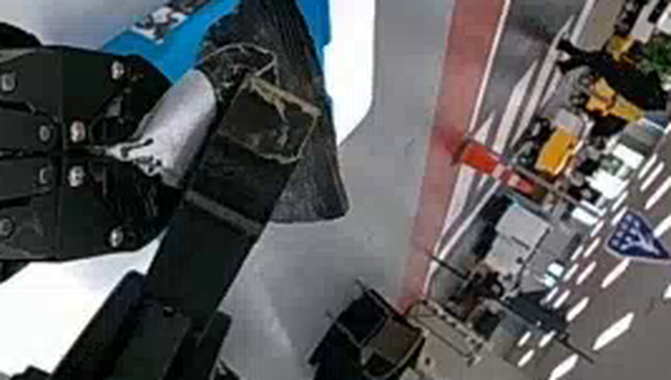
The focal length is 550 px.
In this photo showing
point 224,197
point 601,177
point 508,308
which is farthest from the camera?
point 601,177

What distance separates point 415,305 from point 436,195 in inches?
92.35

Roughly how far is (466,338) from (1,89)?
7369 mm

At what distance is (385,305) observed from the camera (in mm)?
4871

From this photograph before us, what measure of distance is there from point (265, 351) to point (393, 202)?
146.7cm

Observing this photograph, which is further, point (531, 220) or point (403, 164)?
point (531, 220)

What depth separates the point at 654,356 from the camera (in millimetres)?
5104

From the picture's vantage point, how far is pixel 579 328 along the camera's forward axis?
22.621 ft

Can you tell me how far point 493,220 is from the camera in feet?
26.726

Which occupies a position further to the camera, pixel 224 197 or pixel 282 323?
pixel 282 323

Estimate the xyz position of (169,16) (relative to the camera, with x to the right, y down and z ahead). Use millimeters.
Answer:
(-128, -135, 418)

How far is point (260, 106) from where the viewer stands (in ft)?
0.535

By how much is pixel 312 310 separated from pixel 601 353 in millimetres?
3703

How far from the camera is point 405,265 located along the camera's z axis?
602.4 cm

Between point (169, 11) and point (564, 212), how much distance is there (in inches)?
324.26

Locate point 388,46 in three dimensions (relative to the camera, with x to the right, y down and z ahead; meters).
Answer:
(0.274, -0.741, 2.757)

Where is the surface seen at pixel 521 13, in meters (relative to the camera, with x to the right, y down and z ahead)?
(1.519, -1.438, 4.291)

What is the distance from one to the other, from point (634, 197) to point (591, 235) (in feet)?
2.971

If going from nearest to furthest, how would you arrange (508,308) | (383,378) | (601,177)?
1. (383,378)
2. (508,308)
3. (601,177)

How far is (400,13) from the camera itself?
264.2 cm

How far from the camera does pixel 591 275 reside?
7438 millimetres

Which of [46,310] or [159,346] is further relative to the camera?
[46,310]

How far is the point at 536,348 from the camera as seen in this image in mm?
7533
